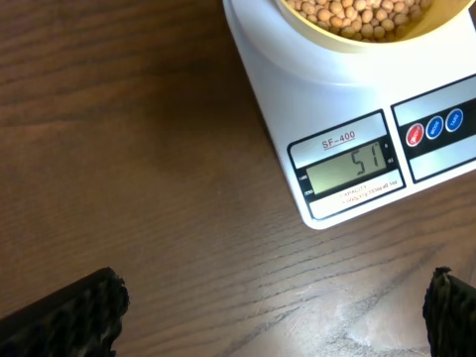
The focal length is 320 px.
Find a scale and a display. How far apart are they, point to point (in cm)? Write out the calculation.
Scale: pixel (386, 125), depth ~ 21.0 cm
Display: pixel (361, 162), depth ~ 21.2 cm
Difference across the image ~ 2.9 cm
Depth difference = 21.2 - 21.0 = 0.2 cm
Distance = sqrt(difference across the image**2 + depth difference**2) = sqrt(2.9**2 + 0.2**2) = 2.9 cm
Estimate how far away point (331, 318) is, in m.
0.234
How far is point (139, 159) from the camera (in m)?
0.223
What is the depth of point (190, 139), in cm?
22.5
